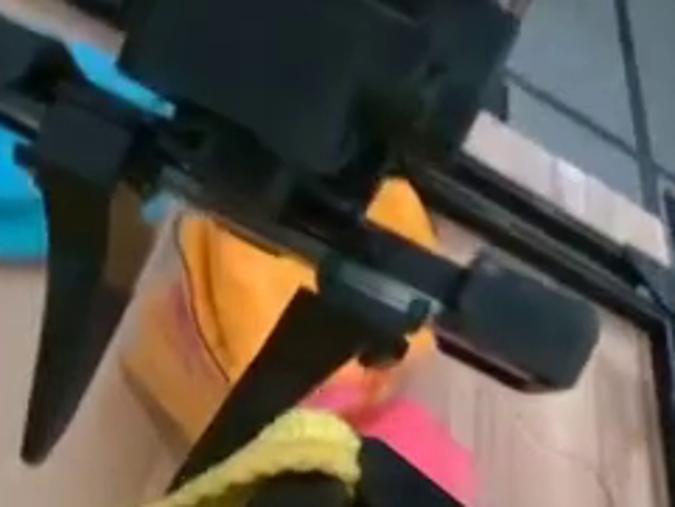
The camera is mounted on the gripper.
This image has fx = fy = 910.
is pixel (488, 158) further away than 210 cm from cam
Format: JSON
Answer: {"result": false}
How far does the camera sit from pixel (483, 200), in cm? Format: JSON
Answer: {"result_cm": 79.1}
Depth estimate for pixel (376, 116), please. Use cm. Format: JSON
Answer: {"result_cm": 18.1}
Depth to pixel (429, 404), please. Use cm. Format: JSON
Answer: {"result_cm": 61.9}
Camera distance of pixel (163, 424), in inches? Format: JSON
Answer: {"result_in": 19.6}
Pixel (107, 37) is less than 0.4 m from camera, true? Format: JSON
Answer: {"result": false}
